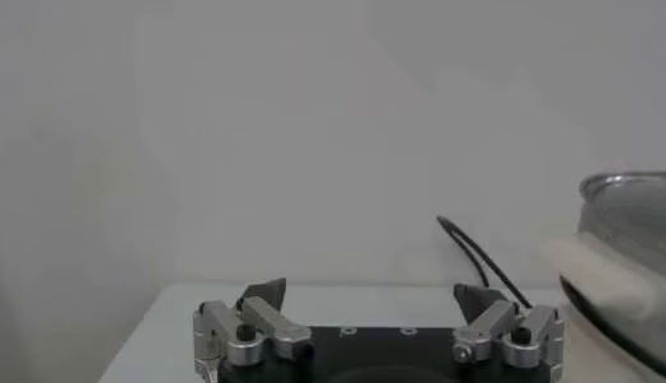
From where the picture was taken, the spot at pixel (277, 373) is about 6in away.
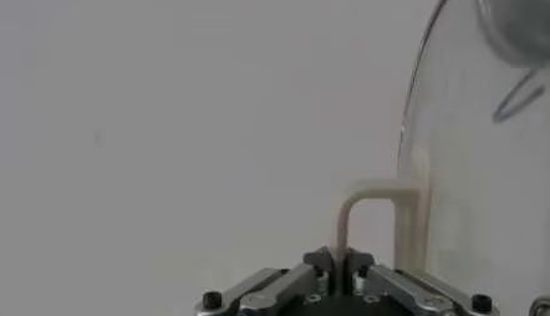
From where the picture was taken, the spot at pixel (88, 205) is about 23in away.
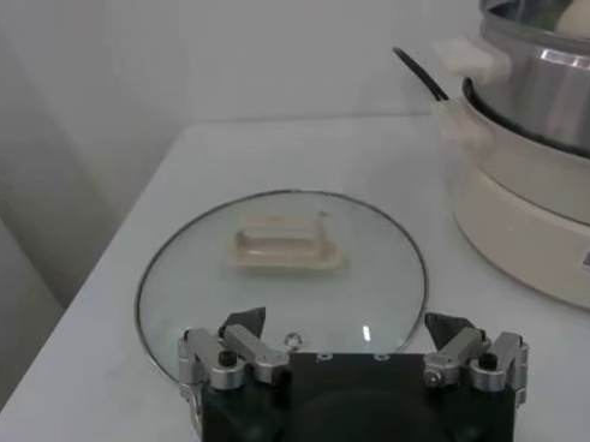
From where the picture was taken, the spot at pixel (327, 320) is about 14in away.
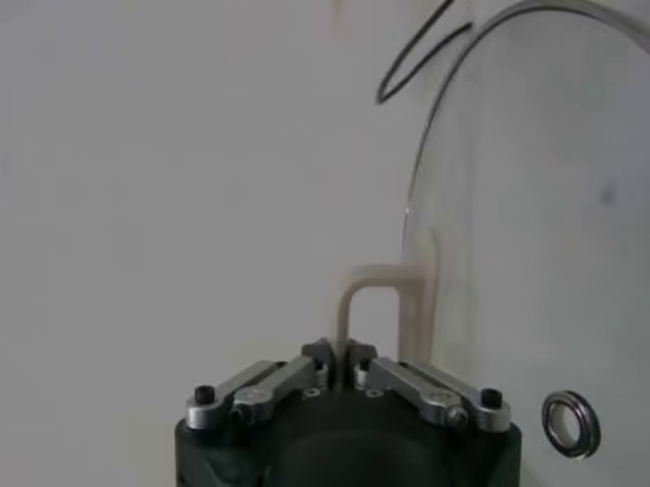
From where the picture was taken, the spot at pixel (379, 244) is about 22in away.
